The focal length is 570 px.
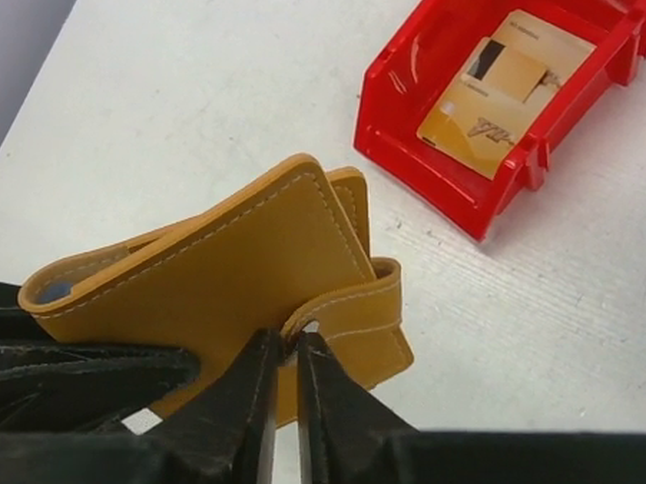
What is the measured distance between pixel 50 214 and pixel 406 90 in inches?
15.52

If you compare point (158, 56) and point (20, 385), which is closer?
point (20, 385)

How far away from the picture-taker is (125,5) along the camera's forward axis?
0.606 m

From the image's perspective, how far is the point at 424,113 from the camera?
432mm

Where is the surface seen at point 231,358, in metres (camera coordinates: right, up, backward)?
(-0.025, -0.032, -0.151)

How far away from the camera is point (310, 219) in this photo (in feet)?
0.430

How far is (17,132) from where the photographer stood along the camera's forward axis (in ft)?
2.082

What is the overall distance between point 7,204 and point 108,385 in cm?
56.9

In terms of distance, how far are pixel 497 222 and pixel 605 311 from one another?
0.295 feet

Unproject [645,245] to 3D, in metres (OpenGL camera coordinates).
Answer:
(0.202, -0.003, -0.361)

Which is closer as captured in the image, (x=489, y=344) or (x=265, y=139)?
(x=489, y=344)

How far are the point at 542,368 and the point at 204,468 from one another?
0.366 metres

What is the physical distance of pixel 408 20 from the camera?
37.3 cm

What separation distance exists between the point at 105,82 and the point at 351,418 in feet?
1.944

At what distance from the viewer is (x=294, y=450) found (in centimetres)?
42.0

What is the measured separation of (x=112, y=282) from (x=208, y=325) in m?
0.029

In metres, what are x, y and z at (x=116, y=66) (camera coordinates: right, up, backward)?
(-0.217, 0.184, -0.591)

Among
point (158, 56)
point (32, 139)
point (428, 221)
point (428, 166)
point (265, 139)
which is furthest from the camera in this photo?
point (32, 139)

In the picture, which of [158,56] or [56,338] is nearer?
[56,338]

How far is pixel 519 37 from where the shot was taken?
41.4 cm

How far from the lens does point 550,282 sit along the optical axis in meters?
0.377

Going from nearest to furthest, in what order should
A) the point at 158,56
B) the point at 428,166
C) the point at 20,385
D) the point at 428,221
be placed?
1. the point at 20,385
2. the point at 428,166
3. the point at 428,221
4. the point at 158,56

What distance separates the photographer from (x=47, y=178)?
597 millimetres
